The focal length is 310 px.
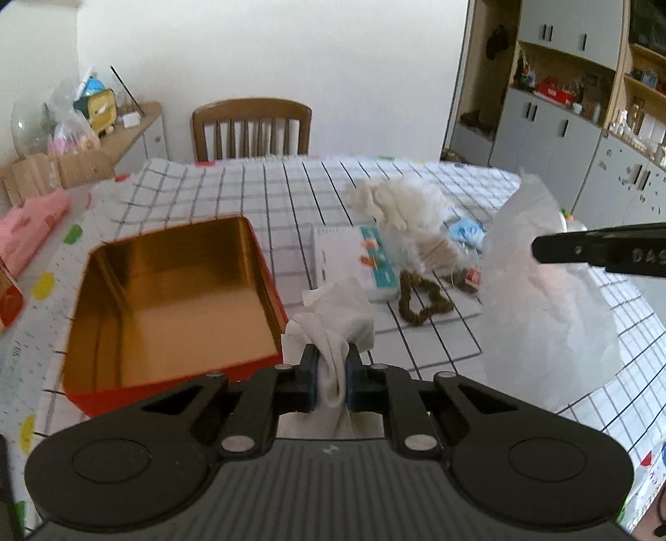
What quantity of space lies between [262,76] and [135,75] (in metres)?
0.507

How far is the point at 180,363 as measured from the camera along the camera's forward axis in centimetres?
25.8

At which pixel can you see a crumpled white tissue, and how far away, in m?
[339,316], 0.150 m

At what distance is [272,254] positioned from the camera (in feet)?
1.225

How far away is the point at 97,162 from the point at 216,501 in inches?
28.80

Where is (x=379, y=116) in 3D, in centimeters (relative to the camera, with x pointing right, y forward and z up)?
(22.0, 123.1, 70.7)

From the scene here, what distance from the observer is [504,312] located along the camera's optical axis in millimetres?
174

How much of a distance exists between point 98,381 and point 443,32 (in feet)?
5.171

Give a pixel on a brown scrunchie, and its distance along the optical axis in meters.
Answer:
(421, 300), 0.331 meters

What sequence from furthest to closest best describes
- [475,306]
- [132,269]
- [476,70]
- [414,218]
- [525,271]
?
[476,70] → [414,218] → [475,306] → [132,269] → [525,271]

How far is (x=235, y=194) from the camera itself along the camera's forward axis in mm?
476

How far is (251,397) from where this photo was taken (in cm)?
7.9

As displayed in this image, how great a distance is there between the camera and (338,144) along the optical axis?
1.277m

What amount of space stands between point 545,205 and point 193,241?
12.76 inches

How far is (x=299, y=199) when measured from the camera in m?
0.475

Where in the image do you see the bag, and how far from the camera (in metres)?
(549, 320), 0.156 metres

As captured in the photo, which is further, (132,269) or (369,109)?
(369,109)

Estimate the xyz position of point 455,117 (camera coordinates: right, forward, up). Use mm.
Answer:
(1295, 2732, 1648)

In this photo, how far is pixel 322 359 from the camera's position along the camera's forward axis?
129 millimetres

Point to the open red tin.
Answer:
(266,274)

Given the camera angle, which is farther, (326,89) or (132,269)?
(326,89)
